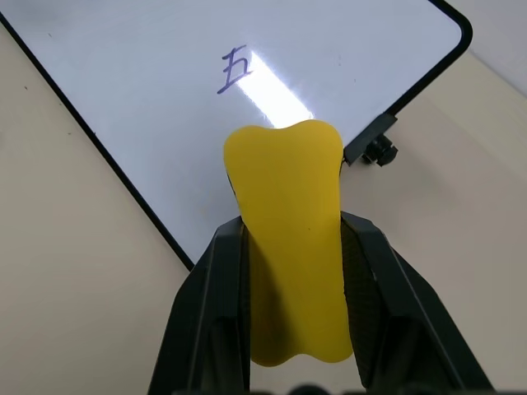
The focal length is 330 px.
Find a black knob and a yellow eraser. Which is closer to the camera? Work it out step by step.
Black knob: at (379, 151), depth ≈ 17.3 cm
Yellow eraser: at (285, 164), depth ≈ 9.1 cm
Comparison: 9.1 < 17.3
Closer: yellow eraser
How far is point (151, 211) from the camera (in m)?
0.200
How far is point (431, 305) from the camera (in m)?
0.064
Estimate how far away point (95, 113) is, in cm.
21.2
